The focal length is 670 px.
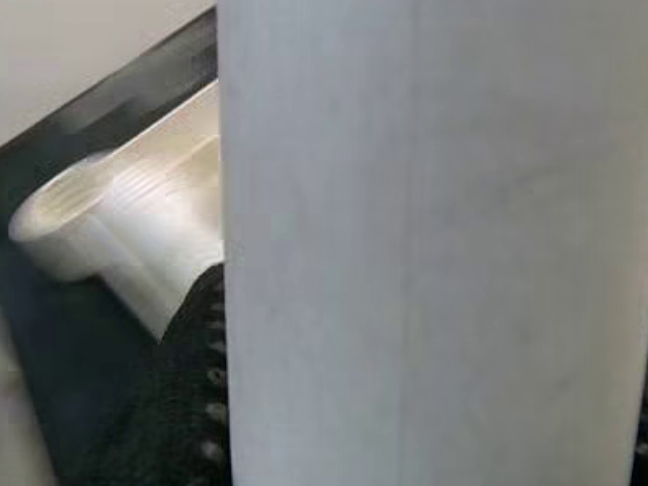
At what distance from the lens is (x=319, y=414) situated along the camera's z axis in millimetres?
55

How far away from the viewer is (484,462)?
0.176 ft

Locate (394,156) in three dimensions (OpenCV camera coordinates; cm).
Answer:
(0.6, -0.7, 5.5)

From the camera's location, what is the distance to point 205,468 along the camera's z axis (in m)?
0.06

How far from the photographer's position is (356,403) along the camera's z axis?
54 millimetres

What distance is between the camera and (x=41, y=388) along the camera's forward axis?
29.7 centimetres

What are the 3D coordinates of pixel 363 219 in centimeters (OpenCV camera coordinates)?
(0.3, -0.2, 5.4)

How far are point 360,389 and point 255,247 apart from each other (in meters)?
0.01

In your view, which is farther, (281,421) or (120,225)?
(120,225)

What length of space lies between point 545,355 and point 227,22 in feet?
0.13

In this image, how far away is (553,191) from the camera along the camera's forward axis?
5.6 cm

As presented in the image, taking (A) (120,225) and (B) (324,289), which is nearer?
(B) (324,289)

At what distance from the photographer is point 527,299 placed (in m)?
0.05

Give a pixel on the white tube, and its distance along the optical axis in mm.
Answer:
(455, 225), 54 mm

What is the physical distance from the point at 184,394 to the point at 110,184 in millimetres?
308

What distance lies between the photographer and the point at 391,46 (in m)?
0.05

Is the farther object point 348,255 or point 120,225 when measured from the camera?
point 120,225
